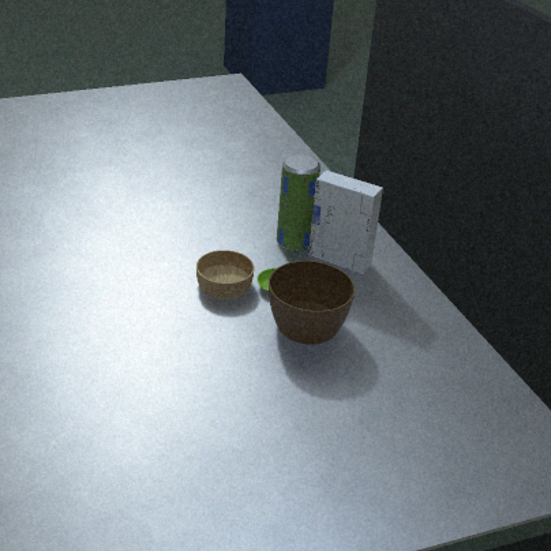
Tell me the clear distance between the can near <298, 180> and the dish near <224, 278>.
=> ~8 centimeters
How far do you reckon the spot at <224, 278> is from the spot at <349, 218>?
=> ~19 centimeters
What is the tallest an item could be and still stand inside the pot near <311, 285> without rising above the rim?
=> ~6 centimeters
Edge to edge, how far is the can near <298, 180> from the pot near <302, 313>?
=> ~11 centimeters
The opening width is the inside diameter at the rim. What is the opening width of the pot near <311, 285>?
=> ~10 centimeters
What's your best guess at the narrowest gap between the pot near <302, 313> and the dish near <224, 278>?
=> ~5 centimeters
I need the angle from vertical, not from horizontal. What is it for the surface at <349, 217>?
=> ~0 degrees
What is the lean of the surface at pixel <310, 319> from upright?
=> ~6 degrees
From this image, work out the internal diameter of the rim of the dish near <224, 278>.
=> ~7 centimeters
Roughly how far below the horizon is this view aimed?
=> ~35 degrees
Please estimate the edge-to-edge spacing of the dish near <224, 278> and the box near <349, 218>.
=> ~10 centimeters
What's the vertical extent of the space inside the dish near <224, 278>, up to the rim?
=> ~2 centimeters
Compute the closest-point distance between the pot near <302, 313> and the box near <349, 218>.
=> ~9 centimeters
